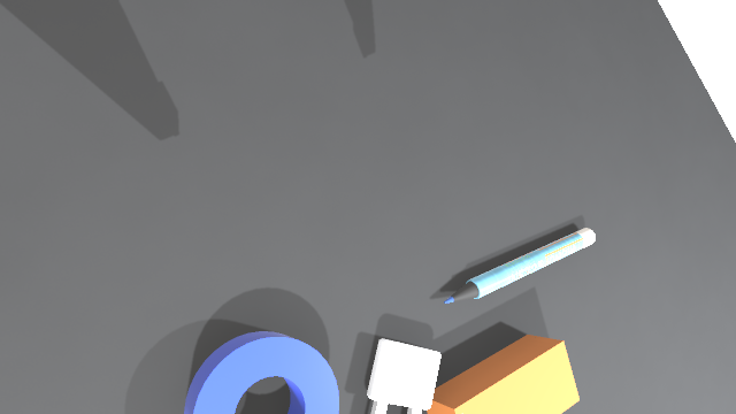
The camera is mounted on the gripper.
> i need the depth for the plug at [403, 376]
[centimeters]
26.0 centimeters
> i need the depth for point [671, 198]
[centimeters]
41.1 centimeters
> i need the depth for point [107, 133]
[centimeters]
21.6 centimeters
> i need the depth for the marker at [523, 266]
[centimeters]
31.0 centimeters
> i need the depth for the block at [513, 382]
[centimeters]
27.7 centimeters
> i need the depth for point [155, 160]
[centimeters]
22.5 centimeters
